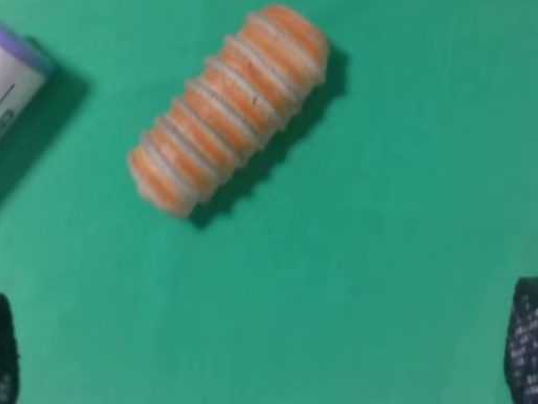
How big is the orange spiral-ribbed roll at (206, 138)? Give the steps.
Real size: about 14.1 cm
Opposite edges: (152, 202), (307, 21)
Size in pixels = sqrt((307 - 152)^2 + (202 - 21)^2) = 238 px
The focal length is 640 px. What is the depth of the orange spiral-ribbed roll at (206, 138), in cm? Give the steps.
Distance = focal length * real size / size in pixels = 640 * 14.1 / 238 = 37.9 cm
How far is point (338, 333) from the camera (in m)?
0.371
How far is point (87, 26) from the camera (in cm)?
45.4
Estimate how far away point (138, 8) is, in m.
0.449
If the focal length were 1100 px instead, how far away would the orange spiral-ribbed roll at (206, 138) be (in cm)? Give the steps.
Distance = focal length * real size / size in pixels = 1100 * 14.1 / 238 = 65.2 cm
